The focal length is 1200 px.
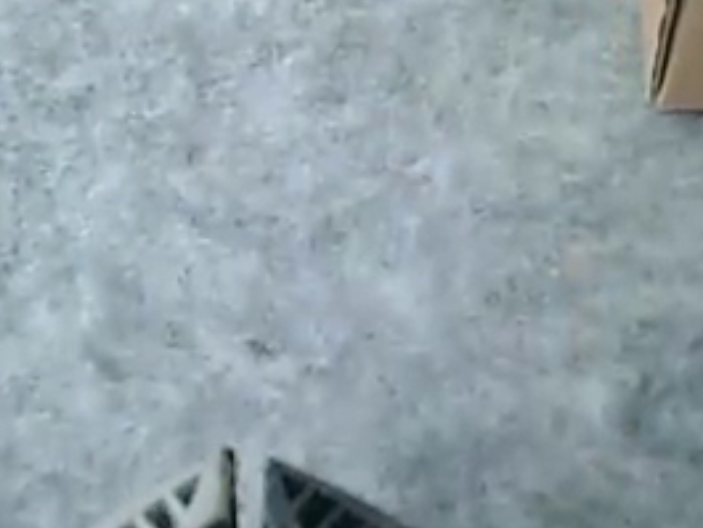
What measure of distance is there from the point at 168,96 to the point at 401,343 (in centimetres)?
6.0

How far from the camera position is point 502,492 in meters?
0.17

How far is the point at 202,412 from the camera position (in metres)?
0.17

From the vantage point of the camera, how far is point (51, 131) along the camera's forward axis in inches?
7.84

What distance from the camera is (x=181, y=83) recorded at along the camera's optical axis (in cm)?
20.0

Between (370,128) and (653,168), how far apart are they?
0.147 ft

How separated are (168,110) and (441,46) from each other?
46 millimetres

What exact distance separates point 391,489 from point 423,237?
3.9 cm

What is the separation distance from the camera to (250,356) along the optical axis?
17.8 cm

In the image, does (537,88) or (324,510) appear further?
(537,88)

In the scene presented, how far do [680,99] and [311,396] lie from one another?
7.2 centimetres

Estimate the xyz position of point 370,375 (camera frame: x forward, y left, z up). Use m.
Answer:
(0.174, -0.003, -0.016)

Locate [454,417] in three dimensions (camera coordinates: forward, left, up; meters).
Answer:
(0.170, -0.015, -0.022)

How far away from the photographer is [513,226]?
18.2 centimetres

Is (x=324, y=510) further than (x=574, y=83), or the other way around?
(x=574, y=83)

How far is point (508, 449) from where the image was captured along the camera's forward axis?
0.17m

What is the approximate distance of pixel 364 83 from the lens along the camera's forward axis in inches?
7.71

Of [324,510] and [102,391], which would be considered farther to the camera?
[102,391]

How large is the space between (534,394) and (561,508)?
1.7cm

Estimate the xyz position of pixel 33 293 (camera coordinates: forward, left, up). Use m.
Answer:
(0.187, 0.050, -0.005)

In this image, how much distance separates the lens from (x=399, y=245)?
0.18m
